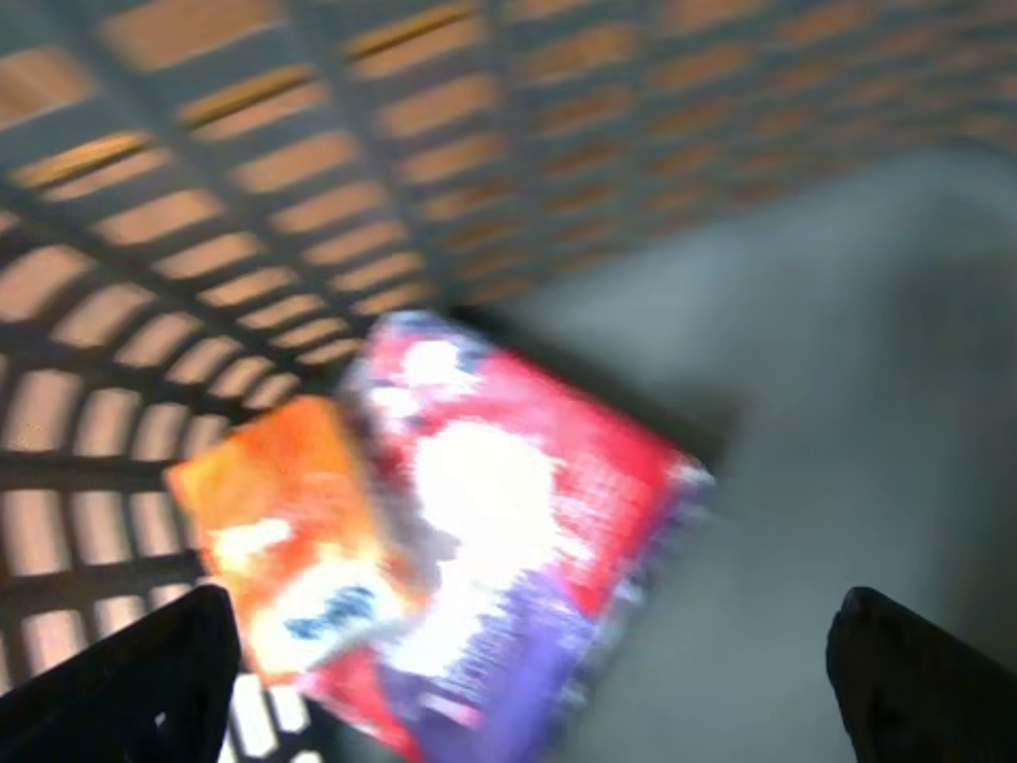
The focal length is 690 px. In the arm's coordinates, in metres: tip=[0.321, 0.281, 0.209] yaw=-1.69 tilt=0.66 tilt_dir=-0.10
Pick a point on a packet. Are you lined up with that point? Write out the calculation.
Packet: pixel (312, 573)
Going straight down, the gripper lands at: (534, 570)
Offset right in the image: about -0.066 m
Offset up in the image: about -0.001 m
Image right, in the arm's axes = (cos(yaw), sin(yaw)) = (cos(-1.69), sin(-1.69)) = (-0.119, -0.993)
Image up, in the arm's axes = (-sin(yaw), cos(yaw)) = (0.993, -0.119)
Move = offset right * image right + offset up * image up = -0.066 * (-0.119, -0.993) + (-0.001) * (0.993, -0.119) = (0.007, 0.066) m
New position = tip + move = (0.321, 0.281) + (0.007, 0.066) = (0.328, 0.347) m
Distance to move = sqrt(0.007^2 + 0.066^2) = 0.066 m
Lined up (within 0.02 m)? 0.066 >= 0.02, so no
